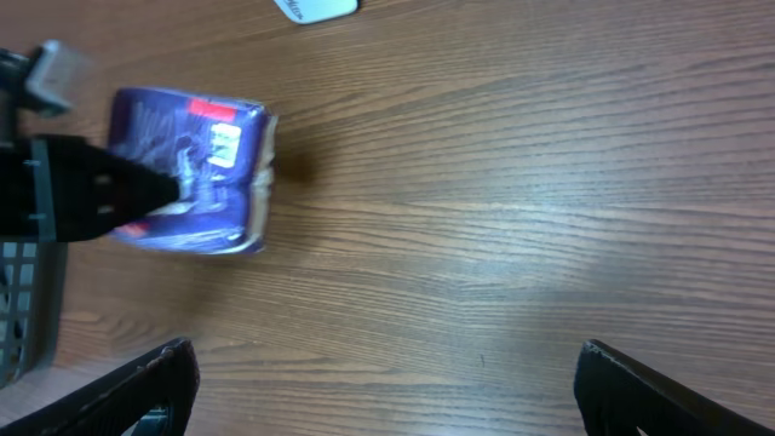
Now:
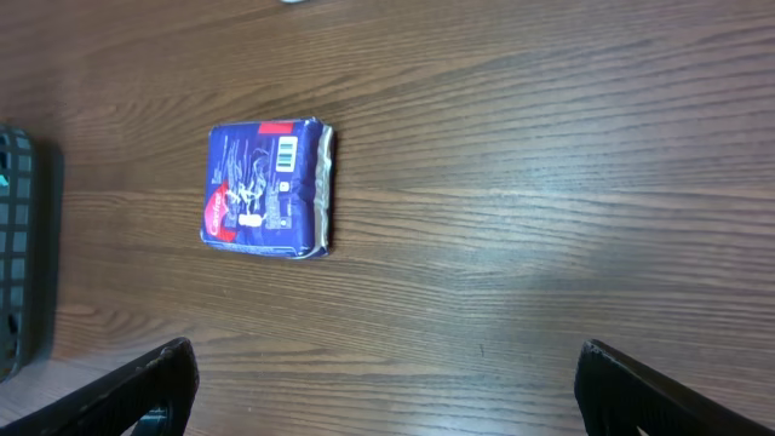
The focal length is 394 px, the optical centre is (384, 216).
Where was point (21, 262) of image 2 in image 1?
[30, 267]
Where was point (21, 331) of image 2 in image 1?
[25, 336]
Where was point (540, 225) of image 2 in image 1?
[540, 239]
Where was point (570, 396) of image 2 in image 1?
[569, 406]
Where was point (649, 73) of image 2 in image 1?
[643, 96]
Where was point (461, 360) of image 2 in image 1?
[463, 370]
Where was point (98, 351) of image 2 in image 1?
[101, 359]
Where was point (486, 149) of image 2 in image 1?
[488, 165]
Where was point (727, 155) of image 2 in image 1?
[717, 174]
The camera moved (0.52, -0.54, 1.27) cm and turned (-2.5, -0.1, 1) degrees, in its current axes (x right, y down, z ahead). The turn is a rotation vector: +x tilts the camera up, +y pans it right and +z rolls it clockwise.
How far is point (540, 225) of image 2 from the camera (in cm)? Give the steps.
Same point in image 1: (540, 239)
Lens distortion: small
With the camera's turn undone = (540, 239) rotated by (2.5, 0.1, -1) degrees = (541, 219)
Disparity in y = 219 − 225 = -6 px, too small to triangulate
Estimated depth ≈ 33.4 cm
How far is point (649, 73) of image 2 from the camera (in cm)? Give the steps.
Same point in image 1: (643, 96)
Lens distortion: small
With the camera's turn undone = (643, 96) rotated by (2.5, 0.1, -1) degrees = (645, 72)
Disparity in x = 645 − 649 = -4 px, too small to triangulate
Estimated depth ≈ 30.9 cm
